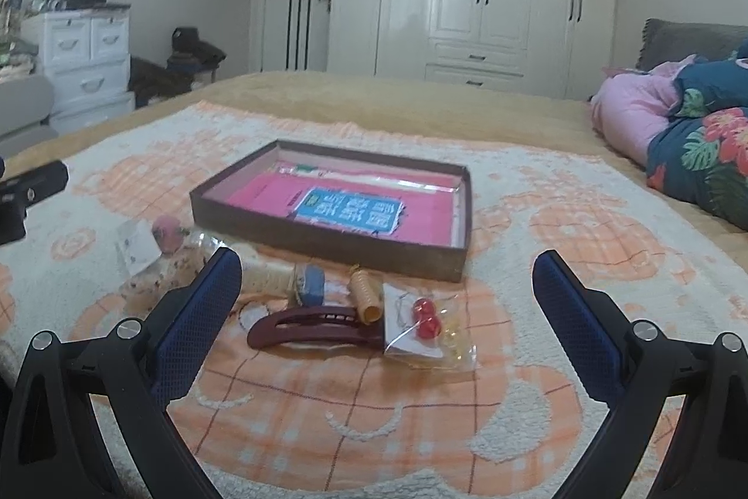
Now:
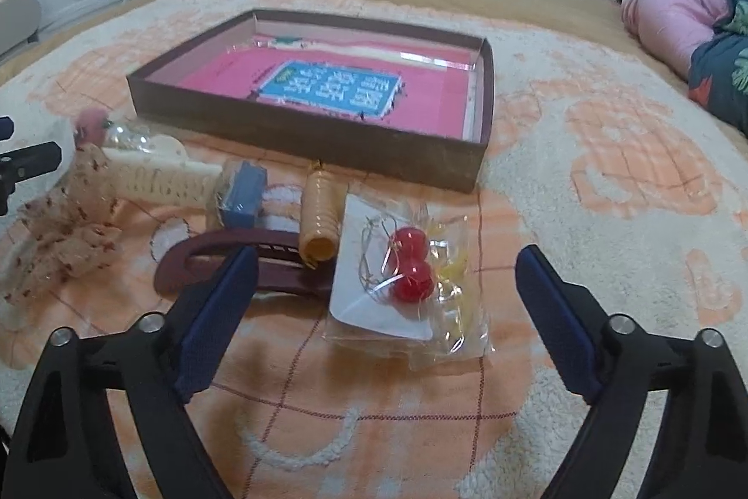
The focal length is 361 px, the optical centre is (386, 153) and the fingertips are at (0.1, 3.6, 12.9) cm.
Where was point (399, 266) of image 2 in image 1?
[420, 318]
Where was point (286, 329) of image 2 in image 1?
[352, 363]
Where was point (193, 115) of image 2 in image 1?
[250, 229]
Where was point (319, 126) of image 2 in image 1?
[348, 240]
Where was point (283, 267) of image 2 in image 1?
[344, 328]
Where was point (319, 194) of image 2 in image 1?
[364, 283]
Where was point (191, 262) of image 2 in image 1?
[275, 329]
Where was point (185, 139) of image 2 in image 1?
[251, 246]
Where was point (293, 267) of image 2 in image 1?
[351, 327]
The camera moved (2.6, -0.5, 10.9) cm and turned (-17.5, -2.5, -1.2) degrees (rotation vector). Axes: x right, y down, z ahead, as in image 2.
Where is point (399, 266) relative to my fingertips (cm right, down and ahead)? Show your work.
Match in image 1: (420, 318)
Lens distortion: too large to triangulate
Depth: about 13.4 cm
Right of the camera = (x - centre x) * depth / focal length = (399 - 386) * 13.4 / 361 = 0.5 cm
Down from the camera = (y - centre y) * depth / focal length = (266 - 153) * 13.4 / 361 = 4.2 cm
Offset = (right, down, depth) - fingertips = (0.5, 4.2, 13.4) - (0.1, 3.6, 12.9) = (0.4, 0.6, 0.5) cm
Is that point where the fingertips would close? yes
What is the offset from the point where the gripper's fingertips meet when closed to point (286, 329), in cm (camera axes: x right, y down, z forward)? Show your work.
Match in image 1: (352, 363)
Lens distortion: too large to triangulate
Depth: about 13.7 cm
Right of the camera: about -4.3 cm
Down from the camera: about 7.5 cm
Offset = (right, down, depth) - fingertips = (-4.3, 7.5, 13.7) - (0.1, 3.6, 12.9) = (-4.4, 3.9, 0.8) cm
Is that point where the fingertips would close? no
